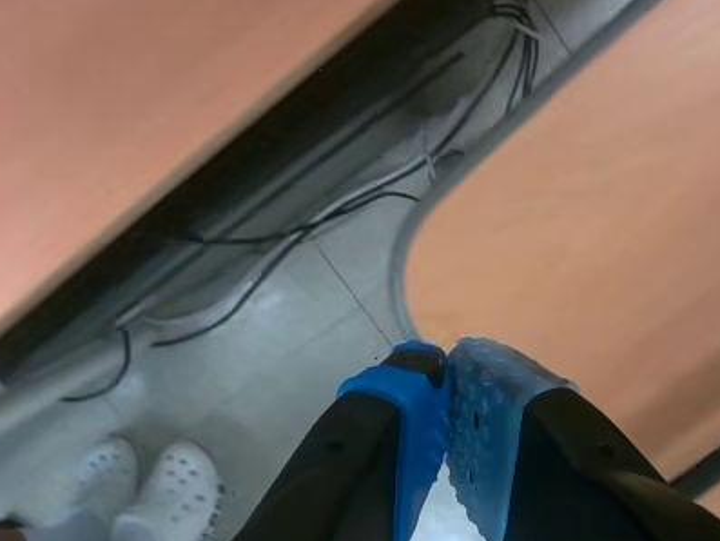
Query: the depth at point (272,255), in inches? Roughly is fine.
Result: 42 in.
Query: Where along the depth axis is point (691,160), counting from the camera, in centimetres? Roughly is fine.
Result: 32 cm.
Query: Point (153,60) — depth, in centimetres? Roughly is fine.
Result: 36 cm.
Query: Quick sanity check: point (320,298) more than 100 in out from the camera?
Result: No.
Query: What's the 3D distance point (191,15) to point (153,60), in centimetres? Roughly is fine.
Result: 3 cm.
